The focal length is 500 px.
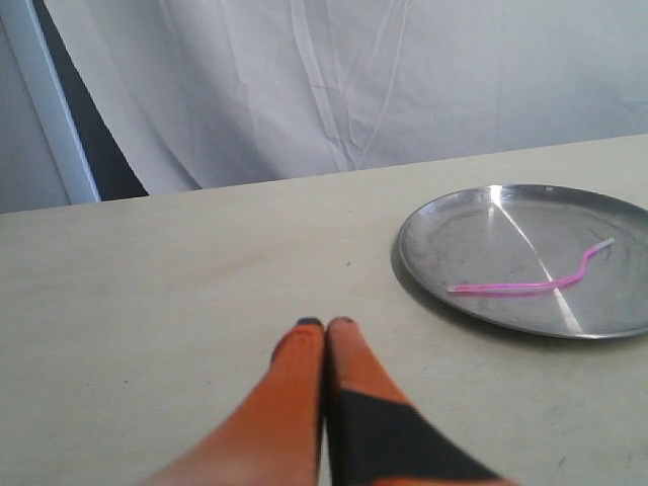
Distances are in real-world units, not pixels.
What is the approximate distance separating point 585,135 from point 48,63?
0.89m

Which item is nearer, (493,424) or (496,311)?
(493,424)

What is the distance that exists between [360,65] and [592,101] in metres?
0.38

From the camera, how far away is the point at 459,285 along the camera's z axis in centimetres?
43.7

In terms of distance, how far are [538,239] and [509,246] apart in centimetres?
3.1

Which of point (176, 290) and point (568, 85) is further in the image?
point (568, 85)

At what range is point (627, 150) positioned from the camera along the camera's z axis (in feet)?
2.26

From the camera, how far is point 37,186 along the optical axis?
915 millimetres

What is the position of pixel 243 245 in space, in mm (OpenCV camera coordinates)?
(-87, 28, 553)

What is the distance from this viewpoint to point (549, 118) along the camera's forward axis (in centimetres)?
82.9

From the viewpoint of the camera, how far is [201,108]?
2.634 ft

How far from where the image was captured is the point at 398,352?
14.85 inches

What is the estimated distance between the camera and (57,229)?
24.96 inches

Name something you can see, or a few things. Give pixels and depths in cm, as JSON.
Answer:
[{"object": "plate", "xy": [455, 229], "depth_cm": 52.4}]

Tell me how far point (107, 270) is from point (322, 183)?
0.972 ft

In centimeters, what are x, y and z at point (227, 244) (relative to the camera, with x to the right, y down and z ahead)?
(-10.6, 2.7, 55.9)

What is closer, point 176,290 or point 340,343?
point 340,343

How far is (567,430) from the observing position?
30.5 centimetres
